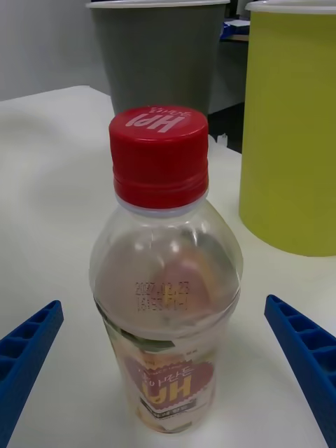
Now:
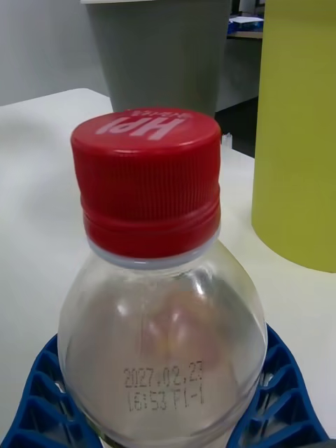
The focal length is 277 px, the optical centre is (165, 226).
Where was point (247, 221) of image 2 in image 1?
[235, 211]
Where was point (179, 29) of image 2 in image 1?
[177, 34]
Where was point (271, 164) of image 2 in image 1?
[256, 157]
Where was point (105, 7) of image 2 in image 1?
[110, 12]
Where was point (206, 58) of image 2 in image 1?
[201, 61]
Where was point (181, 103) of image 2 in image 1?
[178, 102]
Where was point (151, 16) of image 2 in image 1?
[152, 22]
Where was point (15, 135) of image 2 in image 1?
[17, 128]
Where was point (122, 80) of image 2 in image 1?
[124, 79]
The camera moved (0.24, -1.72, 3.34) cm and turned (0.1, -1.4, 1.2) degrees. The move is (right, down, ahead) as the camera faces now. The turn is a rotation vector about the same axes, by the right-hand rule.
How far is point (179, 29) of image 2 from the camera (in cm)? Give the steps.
Match in image 1: (177, 34)
Lens distortion: too large to triangulate
Estimated depth ≈ 32.1 cm
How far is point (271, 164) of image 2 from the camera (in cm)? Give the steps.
Match in image 1: (256, 157)
Lens distortion: small
With the camera's turn undone = (256, 157) rotated by (-0.1, 1.4, -1.2) degrees = (262, 155)
Disparity in x = 262 − 271 = -9 px, too small to triangulate
Estimated depth ≈ 26.7 cm
